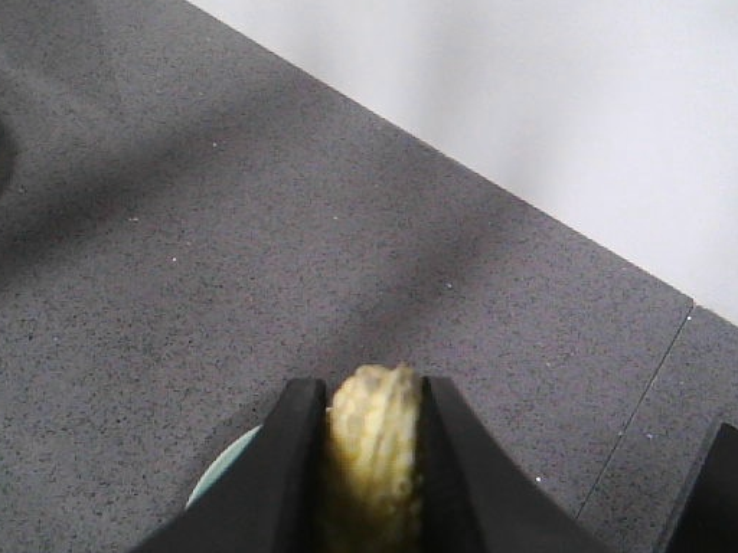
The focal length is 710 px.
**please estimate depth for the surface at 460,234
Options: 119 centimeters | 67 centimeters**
67 centimeters

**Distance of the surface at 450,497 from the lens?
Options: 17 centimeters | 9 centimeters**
9 centimeters

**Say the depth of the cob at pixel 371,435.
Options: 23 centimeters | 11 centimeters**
11 centimeters

